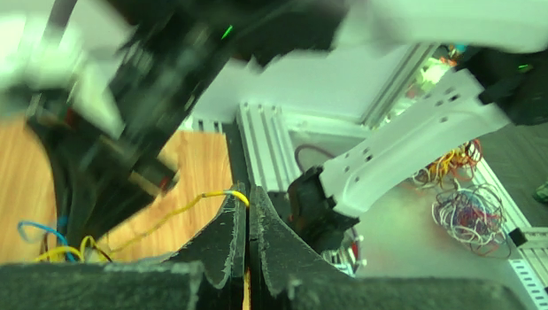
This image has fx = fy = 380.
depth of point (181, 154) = 24.5 inches
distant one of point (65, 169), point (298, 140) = point (298, 140)
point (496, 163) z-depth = 99.6 inches
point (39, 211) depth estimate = 18.7 inches
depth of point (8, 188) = 18.9 inches
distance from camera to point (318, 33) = 9.8 inches
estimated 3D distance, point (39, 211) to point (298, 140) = 17.9 inches
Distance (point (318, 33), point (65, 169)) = 7.1 inches
